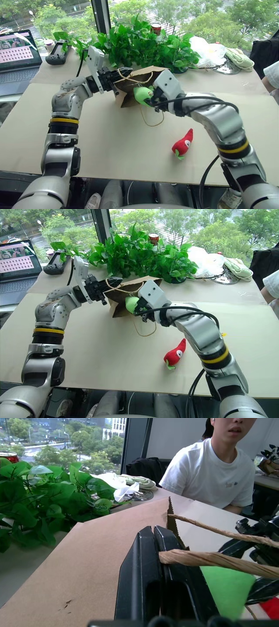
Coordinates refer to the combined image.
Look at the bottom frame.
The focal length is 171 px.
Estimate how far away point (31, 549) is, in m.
0.322
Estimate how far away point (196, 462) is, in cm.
82.4
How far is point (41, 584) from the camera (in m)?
0.148
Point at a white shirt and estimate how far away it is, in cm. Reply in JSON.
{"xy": [213, 470], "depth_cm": 82.1}
